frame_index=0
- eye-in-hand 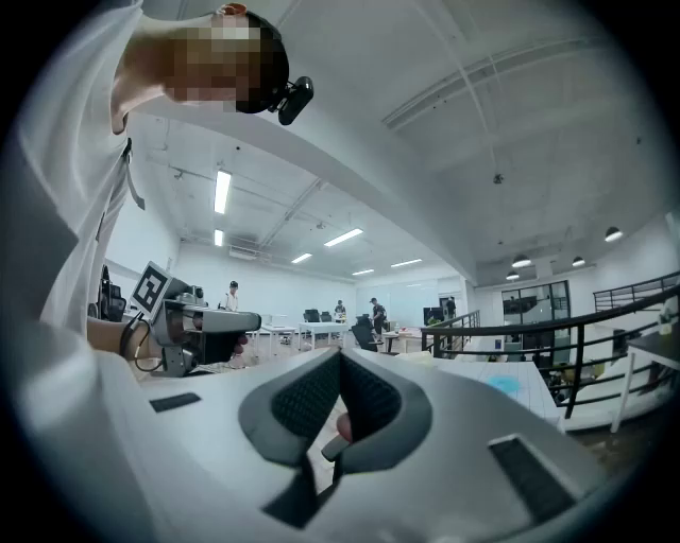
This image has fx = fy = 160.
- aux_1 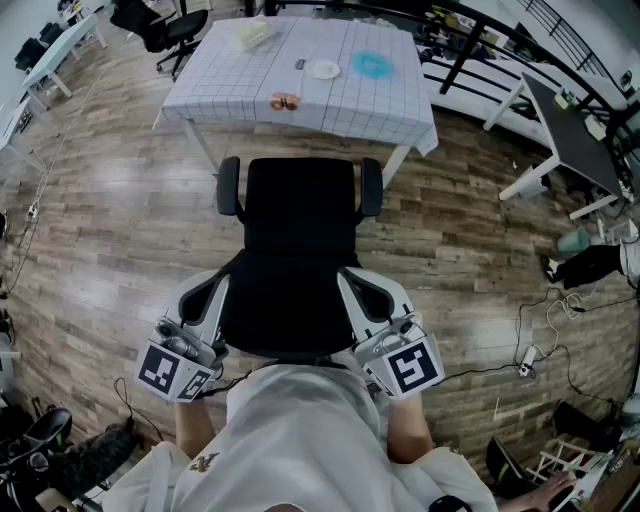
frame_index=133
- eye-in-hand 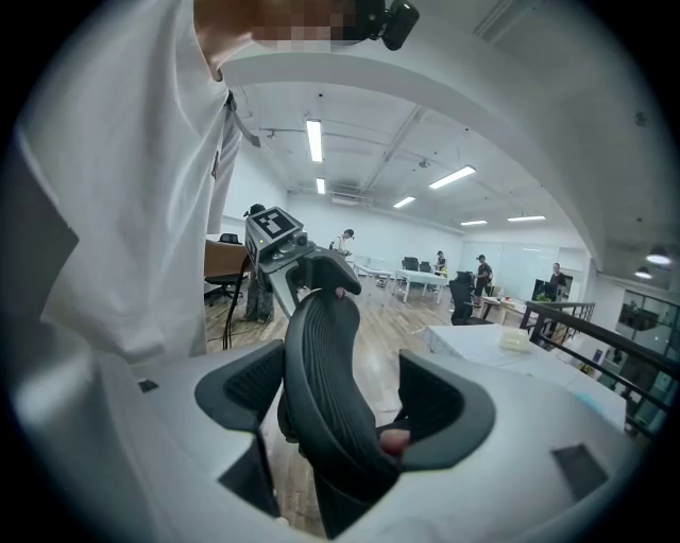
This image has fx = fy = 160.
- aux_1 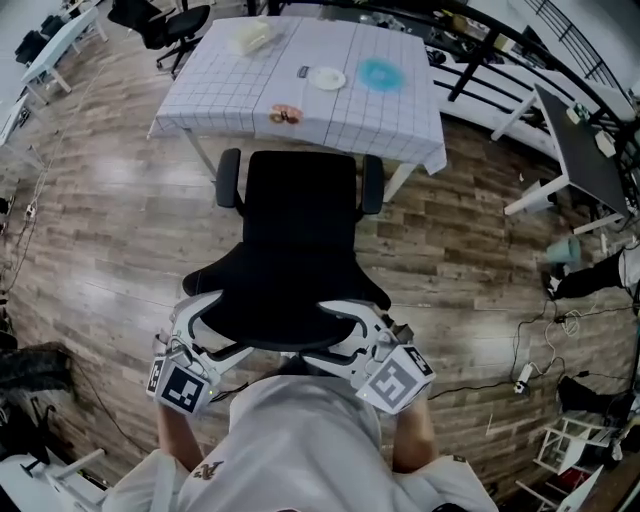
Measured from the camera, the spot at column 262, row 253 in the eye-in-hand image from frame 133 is 22 centimetres away.
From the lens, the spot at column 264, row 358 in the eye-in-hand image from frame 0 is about 315 centimetres away.
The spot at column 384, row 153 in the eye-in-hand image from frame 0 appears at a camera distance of 145 centimetres.
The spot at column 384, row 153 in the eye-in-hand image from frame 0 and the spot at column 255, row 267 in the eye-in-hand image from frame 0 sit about 522 centimetres from each other.
